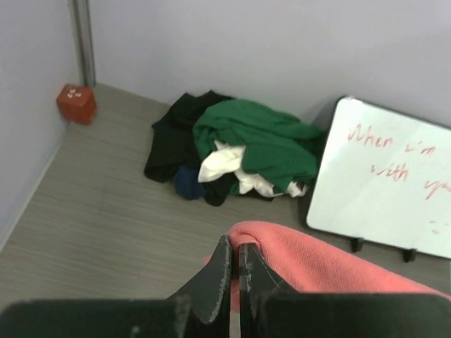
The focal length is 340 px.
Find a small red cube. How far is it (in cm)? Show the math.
Position in the image: (76, 100)
Edges: (73, 121), (80, 86)
Size in the image = √((80 − 73)² + (121 − 86)²) = 36 px
Real size ≈ 7.4 cm
Distance = focal length × real size / size in the image = 340 × 7.4 / 36 = 69.9 cm
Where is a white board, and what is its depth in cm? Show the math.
Position in the image: (401, 180)
Edges: (380, 242), (418, 120)
Size in the image = √((418 − 380)² + (242 − 120)²) = 128 px
Real size ≈ 28.5 cm
Distance = focal length × real size / size in the image = 340 × 28.5 / 128 = 75.7 cm
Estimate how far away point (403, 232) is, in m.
0.773
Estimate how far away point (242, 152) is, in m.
0.645
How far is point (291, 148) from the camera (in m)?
0.695
